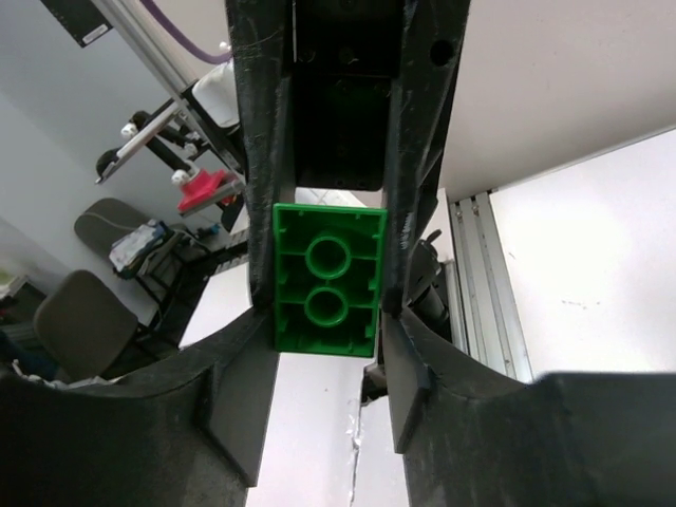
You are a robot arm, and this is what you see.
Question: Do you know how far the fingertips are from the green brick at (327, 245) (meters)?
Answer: 0.033m

